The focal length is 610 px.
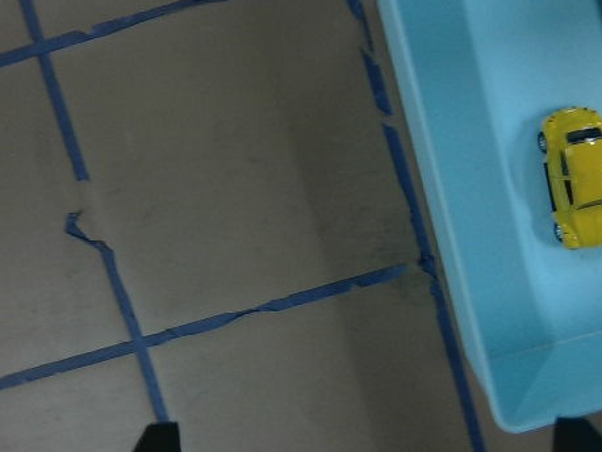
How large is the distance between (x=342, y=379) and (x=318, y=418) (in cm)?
3.8

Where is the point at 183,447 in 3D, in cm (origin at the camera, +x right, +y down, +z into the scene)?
(-9.5, 17.9, 50.1)

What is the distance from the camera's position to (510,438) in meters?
0.494

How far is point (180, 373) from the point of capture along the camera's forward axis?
493 millimetres

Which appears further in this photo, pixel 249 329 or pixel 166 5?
pixel 249 329

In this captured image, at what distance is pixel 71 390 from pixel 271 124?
266 millimetres

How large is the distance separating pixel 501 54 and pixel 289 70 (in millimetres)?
161

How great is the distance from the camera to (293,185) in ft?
1.547

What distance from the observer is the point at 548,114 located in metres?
0.458

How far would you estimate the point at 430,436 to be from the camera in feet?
1.627

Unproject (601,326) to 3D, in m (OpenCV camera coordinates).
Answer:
(0.240, 0.080, 0.478)

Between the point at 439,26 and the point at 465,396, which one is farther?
the point at 465,396

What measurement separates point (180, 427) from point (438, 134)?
311 mm

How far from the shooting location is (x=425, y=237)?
0.475 metres

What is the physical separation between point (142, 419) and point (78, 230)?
0.161 m

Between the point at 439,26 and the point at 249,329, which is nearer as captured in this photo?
the point at 439,26

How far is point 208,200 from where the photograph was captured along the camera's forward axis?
474 mm

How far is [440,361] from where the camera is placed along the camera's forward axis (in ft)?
1.599

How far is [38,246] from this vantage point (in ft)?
1.581

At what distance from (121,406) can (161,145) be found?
21.2 centimetres

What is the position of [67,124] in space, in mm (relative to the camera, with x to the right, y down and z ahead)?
(-178, -78, 469)
